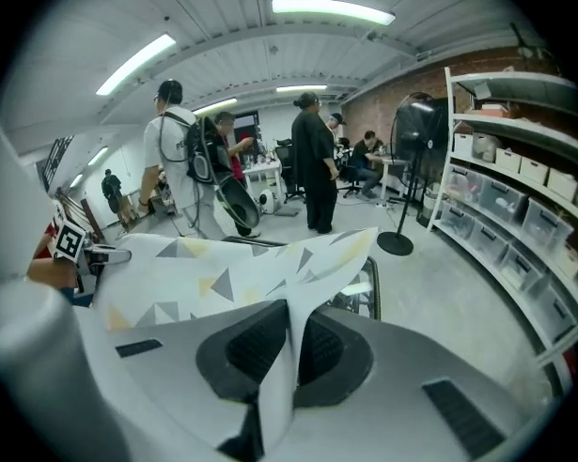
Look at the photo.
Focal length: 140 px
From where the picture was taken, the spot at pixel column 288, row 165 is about 2.74 m away.
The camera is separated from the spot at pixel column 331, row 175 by 1.35 m.
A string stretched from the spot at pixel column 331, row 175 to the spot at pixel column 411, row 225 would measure 1.61 m.
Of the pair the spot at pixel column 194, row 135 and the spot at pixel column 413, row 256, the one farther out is the spot at pixel column 413, row 256.
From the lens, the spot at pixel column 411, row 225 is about 1.81 m away.
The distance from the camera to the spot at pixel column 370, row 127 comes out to 2.89 m.
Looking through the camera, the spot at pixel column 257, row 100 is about 2.83 m away.
